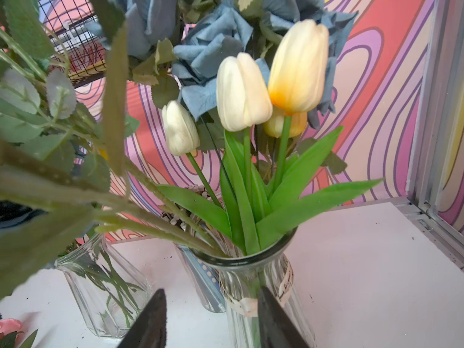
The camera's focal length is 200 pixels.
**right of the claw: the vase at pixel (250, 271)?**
yes

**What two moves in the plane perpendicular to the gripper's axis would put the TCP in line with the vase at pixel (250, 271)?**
2.6 centimetres to the right, 3.6 centimetres down

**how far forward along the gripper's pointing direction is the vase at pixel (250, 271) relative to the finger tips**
approx. 4.6 centimetres

